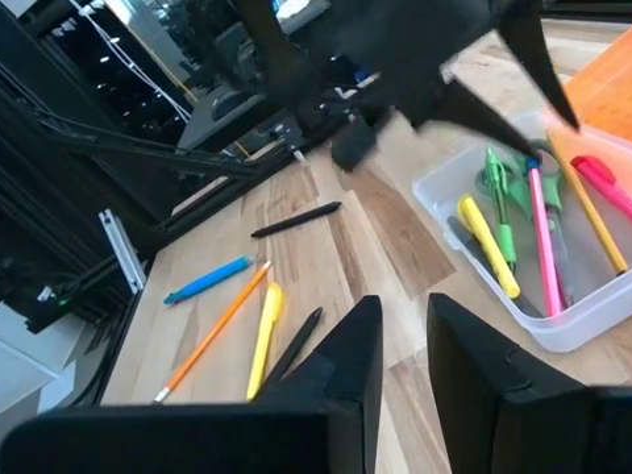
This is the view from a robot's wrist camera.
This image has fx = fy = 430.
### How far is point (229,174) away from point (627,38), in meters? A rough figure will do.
0.58m.

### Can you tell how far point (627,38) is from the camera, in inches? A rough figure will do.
14in.

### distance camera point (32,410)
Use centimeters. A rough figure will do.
294cm.

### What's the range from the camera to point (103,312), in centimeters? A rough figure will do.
341cm.

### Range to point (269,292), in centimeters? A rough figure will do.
44cm.

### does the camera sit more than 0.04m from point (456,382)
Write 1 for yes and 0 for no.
1

